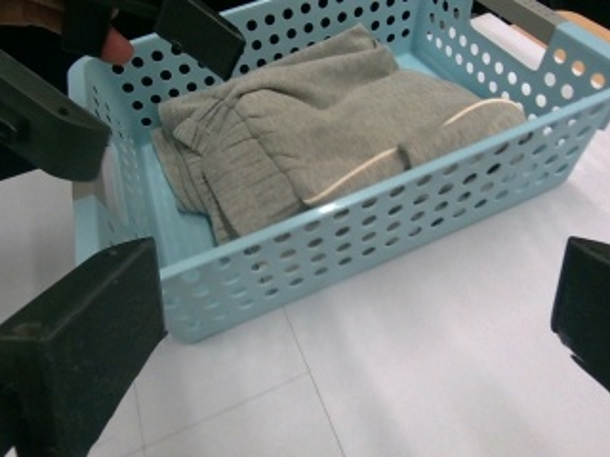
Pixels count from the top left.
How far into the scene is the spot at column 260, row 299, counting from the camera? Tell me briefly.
Its depth is about 226 mm.
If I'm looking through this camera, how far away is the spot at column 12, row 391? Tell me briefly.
The spot at column 12, row 391 sits about 54 mm away.
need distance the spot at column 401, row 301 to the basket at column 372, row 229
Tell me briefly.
approx 51 mm
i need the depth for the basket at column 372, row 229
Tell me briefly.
Somewhere near 215 mm.
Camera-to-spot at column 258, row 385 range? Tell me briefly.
Its depth is about 220 mm.
